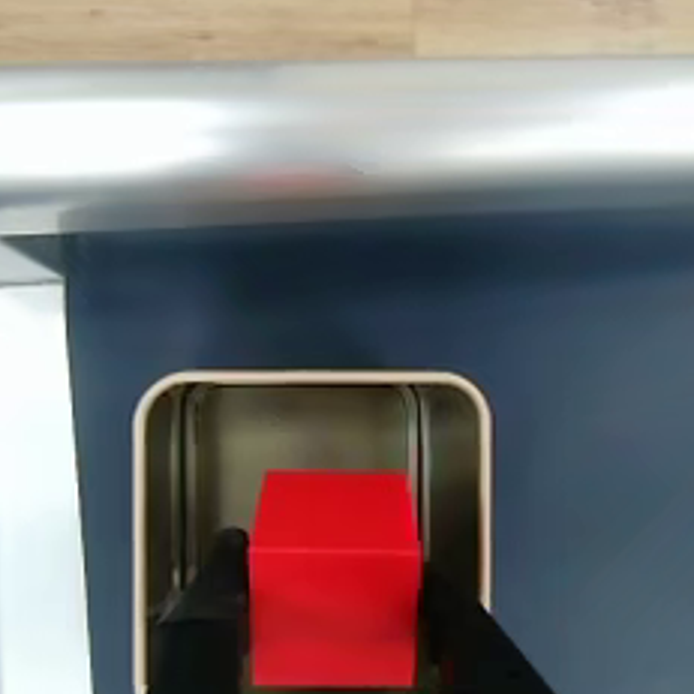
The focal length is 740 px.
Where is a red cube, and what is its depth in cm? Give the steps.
Position in the image: (337, 650)
Endpoints: (250, 579), (419, 579)
Size in pixels = 419 - 250 = 169 px
Real size ≈ 3.3 cm
Depth = focal length · real size / size in pixels = 740 · 3.3 / 169 = 14.4 cm
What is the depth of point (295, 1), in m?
0.84
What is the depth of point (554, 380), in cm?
25.6
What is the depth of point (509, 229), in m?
0.25
